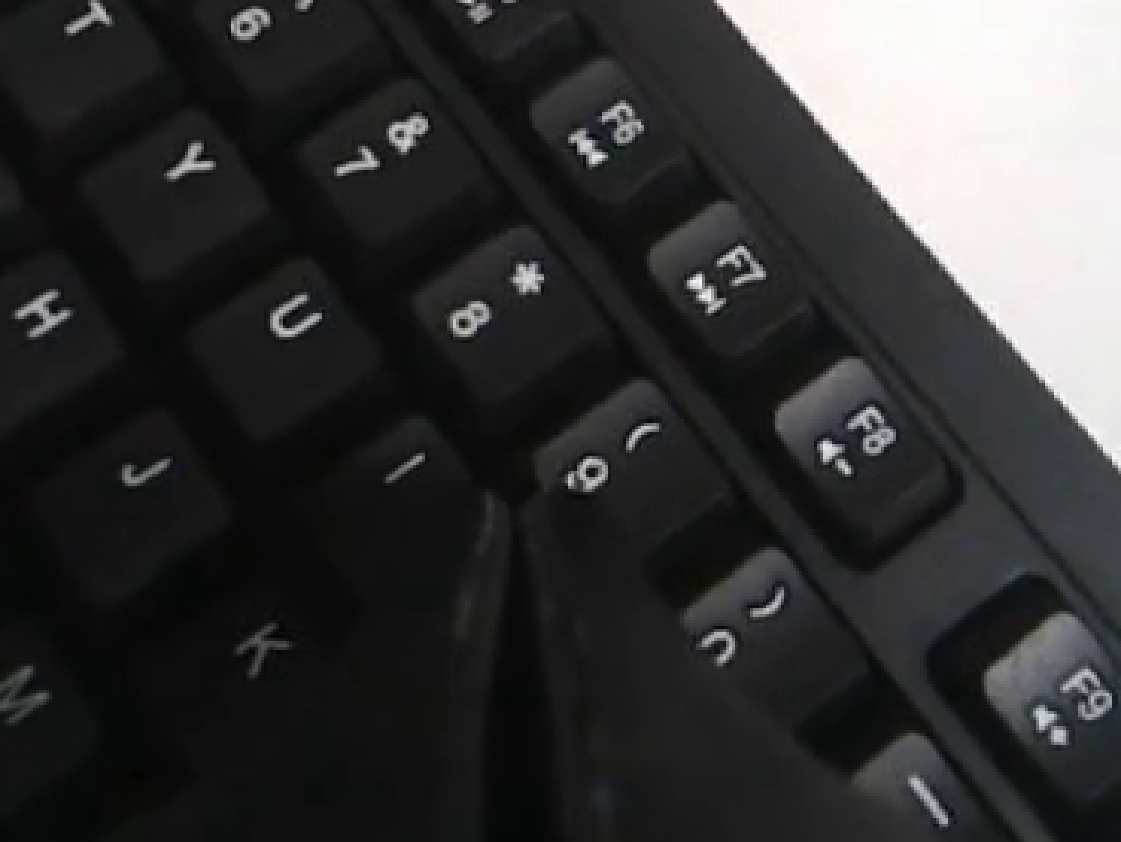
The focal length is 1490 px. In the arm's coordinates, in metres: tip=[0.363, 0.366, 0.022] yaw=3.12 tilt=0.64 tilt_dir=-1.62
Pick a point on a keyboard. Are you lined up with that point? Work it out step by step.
Keyboard: at (92, 144)
Where the gripper would land if lowered straight down: (503, 677)
Gap right in the image ~ -0.041 m
Gap up in the image ~ 0.050 m
Image right, in the arm's axes = (cos(yaw), sin(yaw)) = (cos(3.12), sin(3.12)) = (-1.000, 0.022)
Image up, in the arm's axes = (-sin(yaw), cos(yaw)) = (-0.022, -1.000)
Move = gap right * image right + gap up * image up = -0.041 * (-1.000, 0.022) + 0.050 * (-0.022, -1.000) = (0.040, -0.051) m
Goal = tip + move = (0.363, 0.366) + (0.040, -0.051) = (0.403, 0.315) m
Length of the move = sqrt(0.040**2 + (-0.051)**2) = 0.065 m
Lined up (within 0.02 m)? 0.065 >= 0.02, so no
